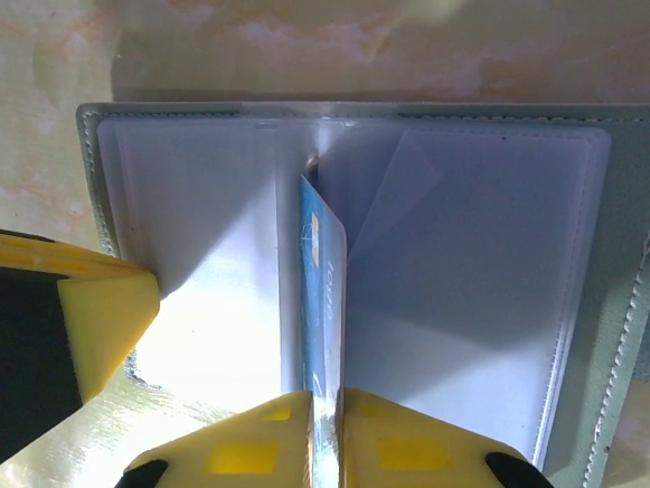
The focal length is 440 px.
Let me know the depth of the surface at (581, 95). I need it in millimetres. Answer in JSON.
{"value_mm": 93}
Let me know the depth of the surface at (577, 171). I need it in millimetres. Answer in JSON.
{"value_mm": 93}
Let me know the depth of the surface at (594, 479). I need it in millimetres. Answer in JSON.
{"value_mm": 118}
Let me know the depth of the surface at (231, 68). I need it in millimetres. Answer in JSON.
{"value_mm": 120}
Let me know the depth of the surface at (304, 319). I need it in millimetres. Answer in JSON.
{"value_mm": 123}
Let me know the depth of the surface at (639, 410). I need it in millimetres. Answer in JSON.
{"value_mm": 108}
